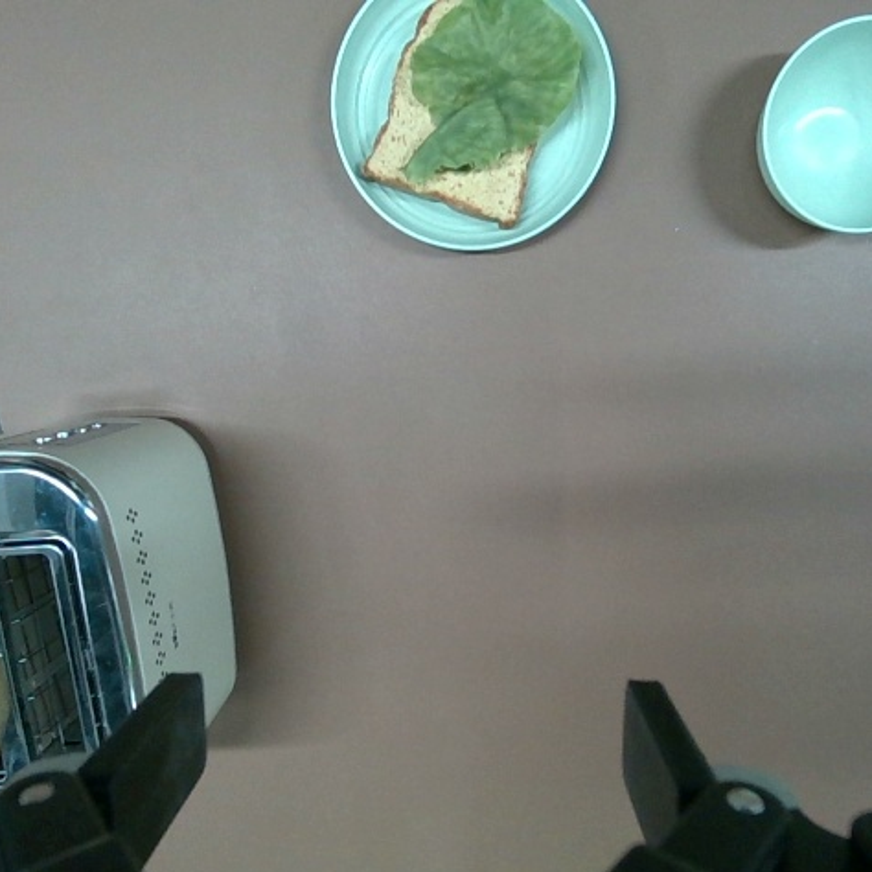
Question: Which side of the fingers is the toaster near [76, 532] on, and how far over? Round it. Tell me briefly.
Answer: Best guess: 0.20 meters to the left.

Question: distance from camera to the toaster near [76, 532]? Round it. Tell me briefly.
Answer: Estimated at 0.39 meters.

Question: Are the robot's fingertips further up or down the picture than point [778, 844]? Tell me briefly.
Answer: The robot's fingertips are further up in the picture.

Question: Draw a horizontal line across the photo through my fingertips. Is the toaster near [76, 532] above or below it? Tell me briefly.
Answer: The toaster near [76, 532] appears above the fingertips in the photo.

